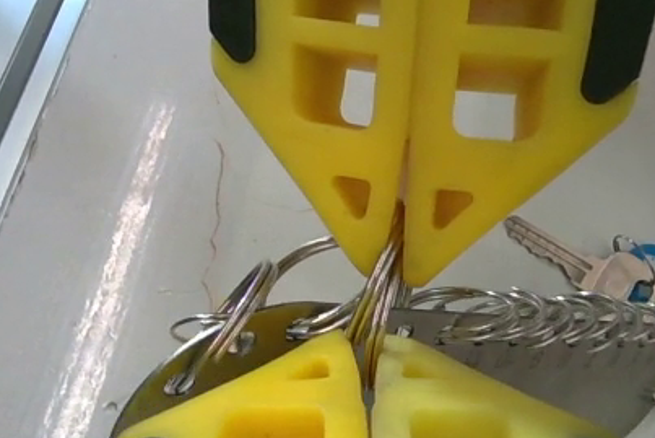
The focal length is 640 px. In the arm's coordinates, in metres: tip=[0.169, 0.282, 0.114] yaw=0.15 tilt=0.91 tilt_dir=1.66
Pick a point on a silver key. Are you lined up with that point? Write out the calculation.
Silver key: at (559, 249)
Where the gripper would land if lowered straight down: (340, 407)
Gap right in the picture ~ 0.071 m
Gap up in the picture ~ 0.049 m
Picture right, in the arm's axes = (cos(yaw), sin(yaw)) = (cos(0.15), sin(0.15)) = (0.989, 0.149)
Picture up, in the arm's axes = (-sin(yaw), cos(yaw)) = (-0.149, 0.989)
Move = gap right * picture right + gap up * picture up = 0.071 * (0.989, 0.149) + 0.049 * (-0.149, 0.989) = (0.063, 0.059) m
Goal = tip + move = (0.169, 0.282) + (0.063, 0.059) = (0.232, 0.341) m
Distance to move = sqrt(0.063**2 + 0.059**2) = 0.086 m
Lined up (within 0.02 m)? 0.086 >= 0.02, so no
